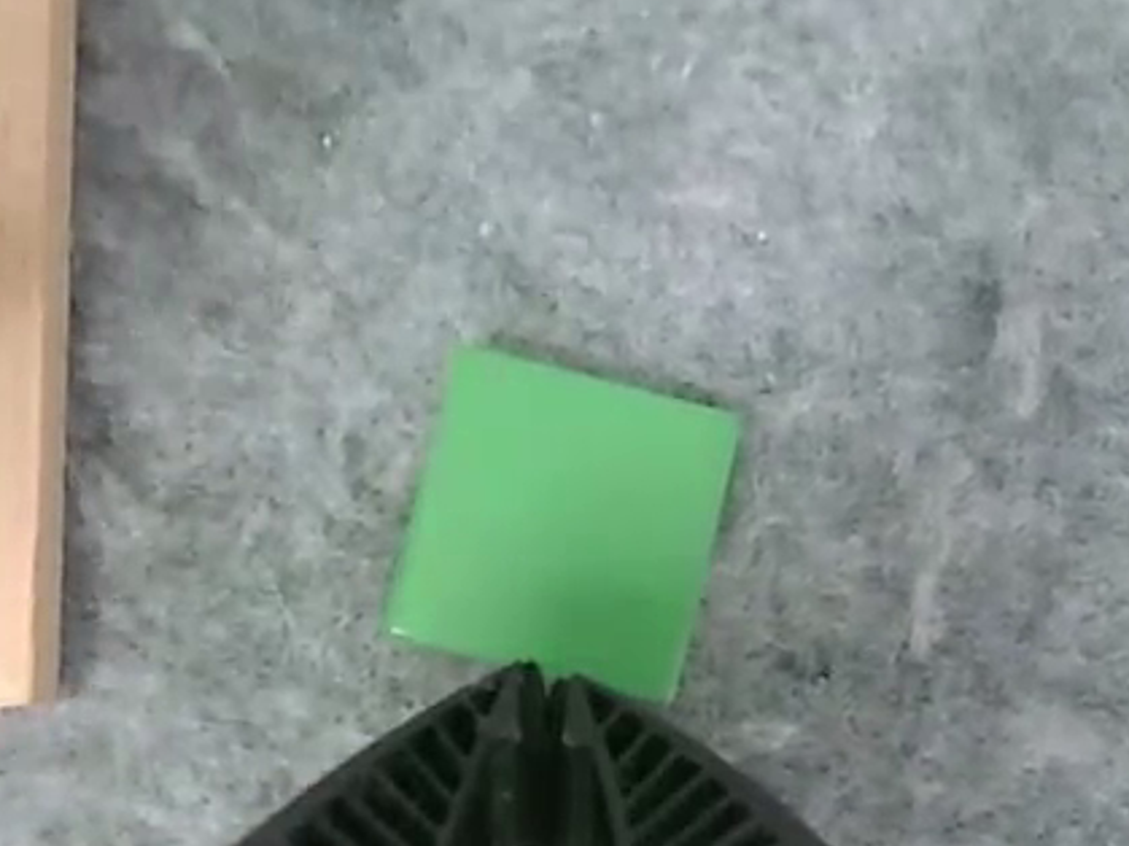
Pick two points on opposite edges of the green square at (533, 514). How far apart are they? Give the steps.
True span ≈ 3.6 cm
Opposite edges: (418, 484), (710, 561)
Span in the image = √((710 - 418)² + (561 - 484)²) = 302 px
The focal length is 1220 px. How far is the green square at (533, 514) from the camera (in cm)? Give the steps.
Distance from the camera = focal length × true span / span in the image = 1220 × 3.6 / 302 = 14.5 cm
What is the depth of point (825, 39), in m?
0.158
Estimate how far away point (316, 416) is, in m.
0.145
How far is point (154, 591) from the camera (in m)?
0.142
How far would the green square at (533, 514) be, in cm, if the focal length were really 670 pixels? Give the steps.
Distance from the camera = focal length × true span / span in the image = 670 × 3.6 / 302 = 8.0 cm
